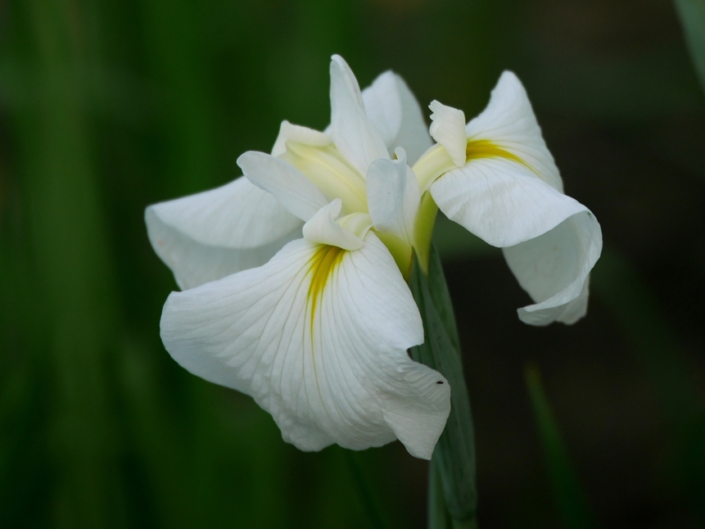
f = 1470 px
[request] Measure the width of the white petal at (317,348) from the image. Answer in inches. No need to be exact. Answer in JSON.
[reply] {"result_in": 3}
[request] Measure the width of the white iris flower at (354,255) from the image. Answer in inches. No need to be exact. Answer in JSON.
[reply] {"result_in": 4}
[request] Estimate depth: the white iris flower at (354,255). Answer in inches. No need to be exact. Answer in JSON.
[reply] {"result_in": 15}
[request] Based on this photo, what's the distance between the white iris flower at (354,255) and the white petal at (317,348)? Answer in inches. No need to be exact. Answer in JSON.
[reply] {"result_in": 1}
